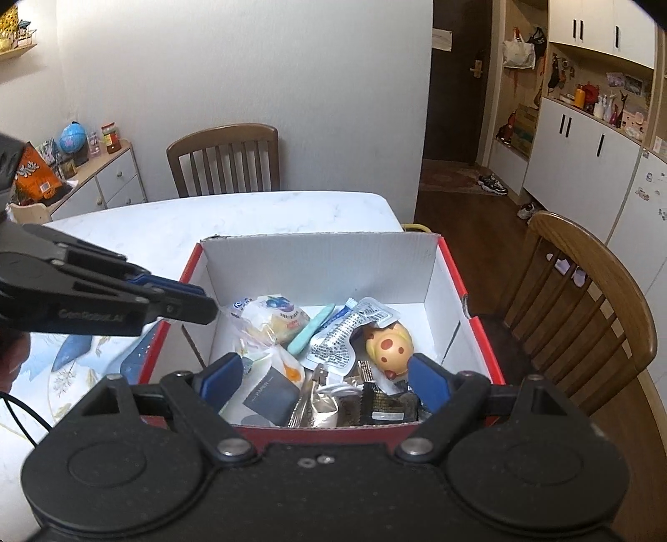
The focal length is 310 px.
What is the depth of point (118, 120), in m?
1.00
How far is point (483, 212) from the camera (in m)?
2.14
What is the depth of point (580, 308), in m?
1.34
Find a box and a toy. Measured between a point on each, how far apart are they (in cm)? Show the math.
Box: pixel (526, 115), depth ≈ 184.3 cm
Toy: pixel (390, 349), depth ≈ 28.7 cm
Difference in the image plane ≈ 211.5 cm
Depth difference = 184.3 − 28.7 = 155.6 cm
Straight-line distance = √(difference in the image plane² + depth difference²) = √(211.5² + 155.6²) = 262.6 cm
